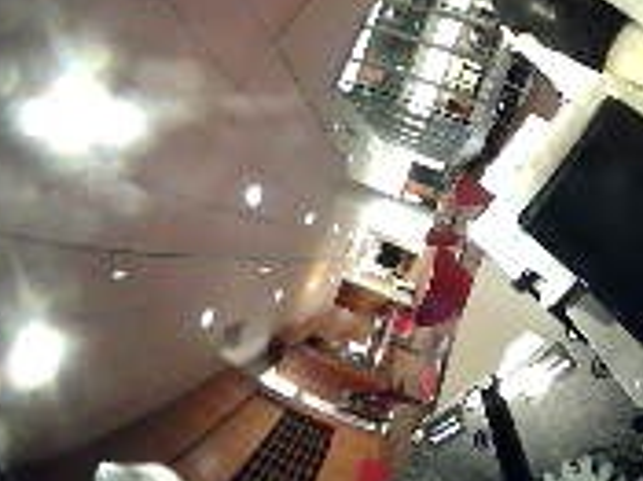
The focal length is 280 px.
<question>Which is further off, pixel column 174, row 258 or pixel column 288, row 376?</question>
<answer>pixel column 288, row 376</answer>
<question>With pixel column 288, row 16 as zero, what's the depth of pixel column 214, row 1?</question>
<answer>approximately -2.3 feet</answer>
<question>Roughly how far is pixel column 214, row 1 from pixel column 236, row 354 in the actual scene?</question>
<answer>approximately 17.0 feet</answer>
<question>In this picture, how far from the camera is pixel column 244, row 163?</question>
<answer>approximately 11.2 feet</answer>
